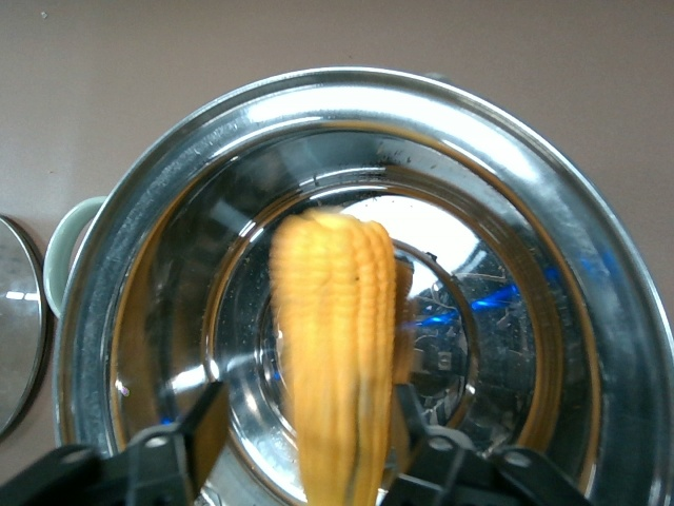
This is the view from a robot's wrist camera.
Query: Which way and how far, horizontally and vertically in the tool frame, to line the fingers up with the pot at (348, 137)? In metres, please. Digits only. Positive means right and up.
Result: 0.015, 0.109
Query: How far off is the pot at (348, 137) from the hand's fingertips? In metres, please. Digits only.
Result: 0.113
